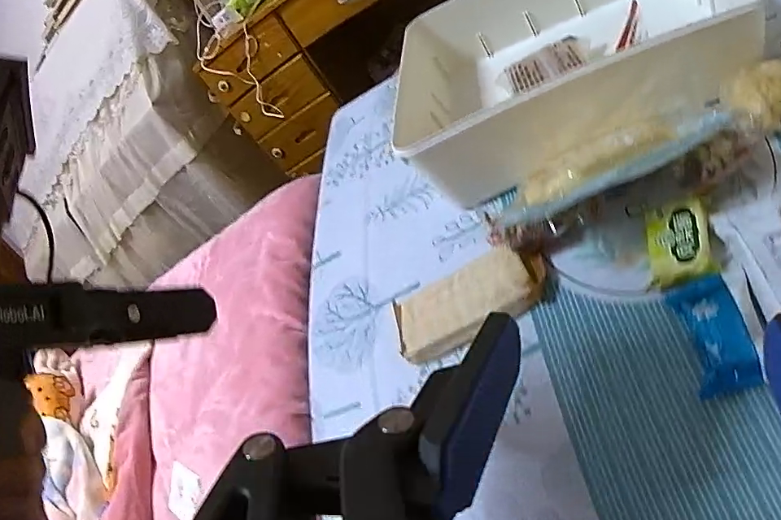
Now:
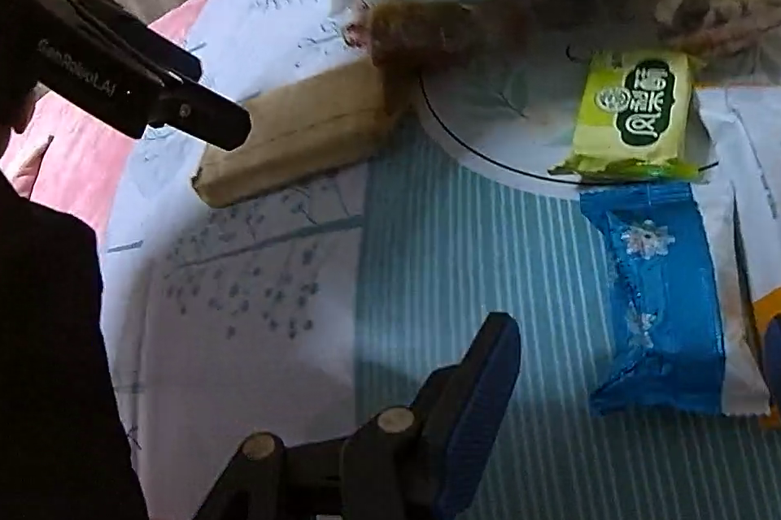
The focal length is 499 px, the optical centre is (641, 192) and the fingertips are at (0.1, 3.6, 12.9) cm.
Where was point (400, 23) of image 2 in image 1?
[524, 226]
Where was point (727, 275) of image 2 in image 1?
[750, 315]
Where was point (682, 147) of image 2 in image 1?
[710, 254]
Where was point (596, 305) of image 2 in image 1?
[689, 350]
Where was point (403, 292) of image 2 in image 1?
[582, 376]
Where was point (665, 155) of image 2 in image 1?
[703, 263]
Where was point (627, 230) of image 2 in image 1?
[693, 308]
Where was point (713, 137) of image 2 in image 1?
[725, 243]
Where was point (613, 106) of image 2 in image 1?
[666, 243]
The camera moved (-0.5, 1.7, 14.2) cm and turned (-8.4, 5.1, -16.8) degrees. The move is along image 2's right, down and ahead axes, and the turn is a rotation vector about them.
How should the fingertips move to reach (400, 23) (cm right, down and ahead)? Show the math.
In image 1: (524, 226)
Lens distortion: too large to triangulate
Depth by eye ≈ 18.2 cm
Right of the camera ≈ -10.1 cm
Down from the camera ≈ -7.1 cm
From the fingertips = (right, down, depth) − fingertips = (-10.1, -7.1, 18.2) − (0.1, 3.6, 12.9) = (-10.2, -10.7, 5.3) cm
Between the fingers? no
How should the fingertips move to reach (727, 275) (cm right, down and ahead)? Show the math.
In image 1: (750, 315)
Lens distortion: small
Corrected for the turn = (750, 315) rotated by (8.4, -5.1, 16.8) degrees = (674, 258)
Disparity in x = 674 − 727 = -53 px
Pixels from centre = 674 − 641 = 33 px
Depth = (focal length × move right − pixels from centre × move ahead) / disparity = (499 × (-0.5) − 33 × 14.2) / (-53) = (-249.5 − 468.6) / (-53) = -718.1 / (-53) = 13.5 cm
Right of the camera = (x − centre x) × depth / focal length = (727 − 641) × 13.5 / 499 = 2.3 cm
Down from the camera = (y − centre y) × depth / focal length = (275 − 192) × 13.5 / 499 = 2.2 cm
From the fingertips = (right, down, depth) − fingertips = (2.3, 2.2, 13.5) − (0.1, 3.6, 12.9) = (2.2, -1.4, 0.6) cm
Between the fingers? maybe
